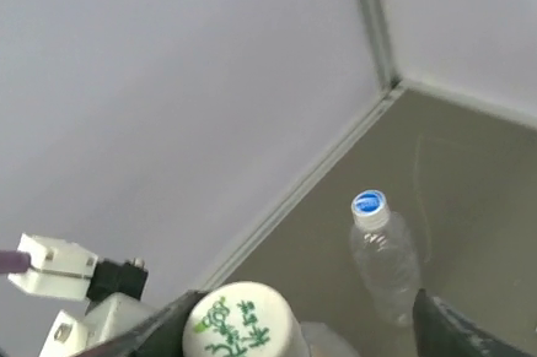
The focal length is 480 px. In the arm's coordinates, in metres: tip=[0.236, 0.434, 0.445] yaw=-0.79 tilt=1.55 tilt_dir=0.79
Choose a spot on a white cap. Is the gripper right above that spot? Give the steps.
White cap: pixel (245, 349)
Where the gripper would land: (327, 332)
Offset right in the image ~ -0.008 m
Offset up in the image ~ -0.025 m
Image right, in the arm's axes = (cos(yaw), sin(yaw)) = (cos(-0.79), sin(-0.79)) = (0.704, -0.710)
Image up, in the arm's axes = (-sin(yaw), cos(yaw)) = (0.710, 0.704)
Move = offset right * image right + offset up * image up = -0.008 * (0.704, -0.710) + (-0.025) * (0.710, 0.704) = (-0.023, -0.012) m
New position = tip + move = (0.236, 0.434) + (-0.023, -0.012) = (0.213, 0.422) m
Length of the move = sqrt((-0.023)**2 + (-0.012)**2) = 0.026 m
Lined up (within 0.02 m)? 0.026 >= 0.02, so no
